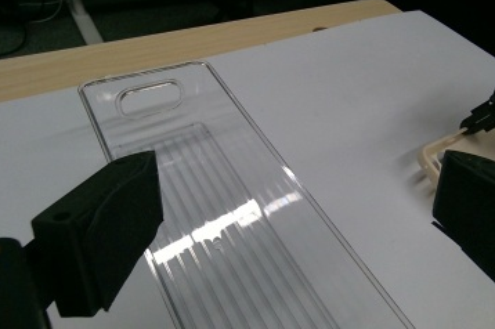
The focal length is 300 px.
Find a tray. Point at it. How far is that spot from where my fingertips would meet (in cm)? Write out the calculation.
Where the fingertips would meet: at (305, 168), depth ~ 11.2 cm
Tray: at (256, 263), depth ~ 23.3 cm
Forward = object depth - fingertip depth = 23.3 - 11.2 = 12.1 cm
Right of the fingertips ~ -2.7 cm
Down from the fingertips ~ 7.6 cm
Straight-line distance = sqrt(forward**2 + right**2 + down**2) = sqrt(12.1**2 + (-2.7)**2 + 7.6**2) = 14.5 cm
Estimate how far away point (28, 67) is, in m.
0.333
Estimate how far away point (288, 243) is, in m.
0.248
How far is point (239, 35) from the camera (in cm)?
46.0
